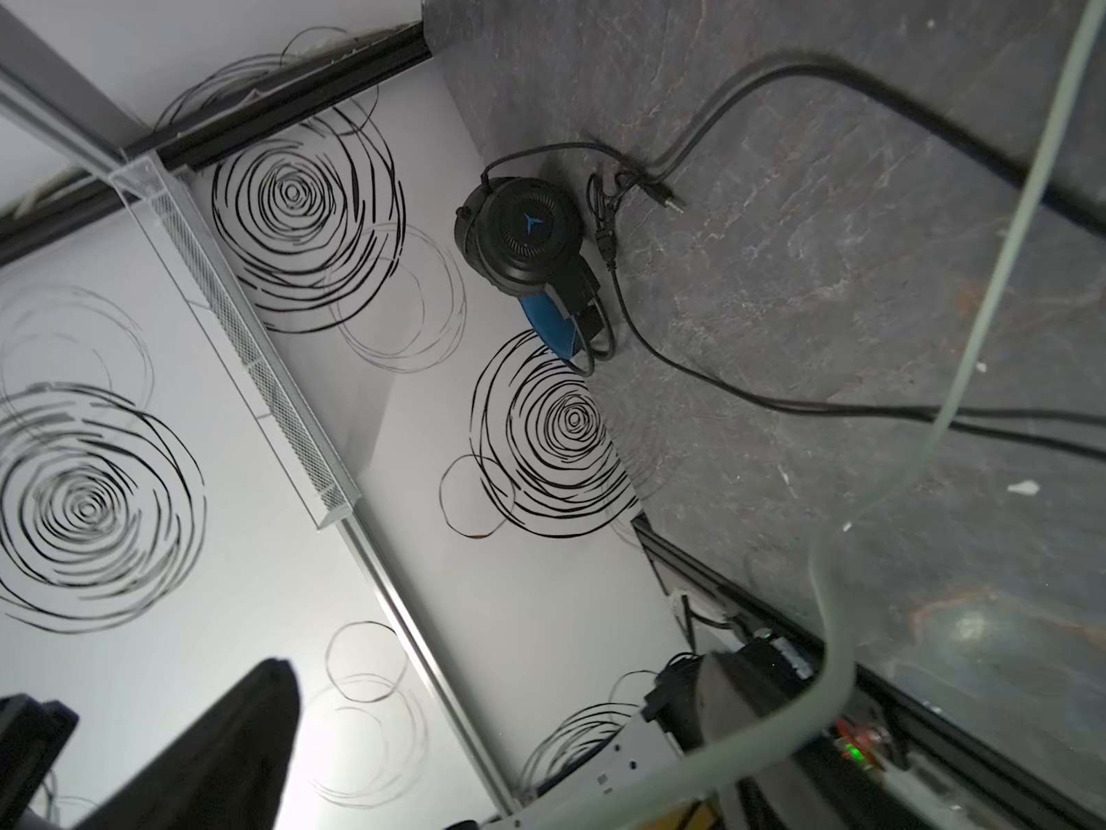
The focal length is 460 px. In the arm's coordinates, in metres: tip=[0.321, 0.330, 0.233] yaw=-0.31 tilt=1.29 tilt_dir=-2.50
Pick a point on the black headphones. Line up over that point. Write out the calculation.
Black headphones: at (520, 230)
Spot straight below the gripper: right of the image
Error right in the image ≈ -0.225 m
Error up in the image ≈ -0.271 m
Image right, in the arm's axes = (cos(yaw), sin(yaw)) = (cos(-0.31), sin(-0.31)) = (0.952, -0.305)
Image up, in the arm's axes = (-sin(yaw), cos(yaw)) = (0.305, 0.952)
Move = error right · image right + error up · image up = -0.225 · (0.952, -0.305) + (-0.271) · (0.305, 0.952) = (-0.297, -0.189) m
New position = tip + move = (0.321, 0.330) + (-0.297, -0.189) = (0.024, 0.141) m
Length of the move = √((-0.297)² + (-0.189)²) = 0.352 m
Lined up already (within 0.02 m)? 0.352 ≥ 0.02, so no
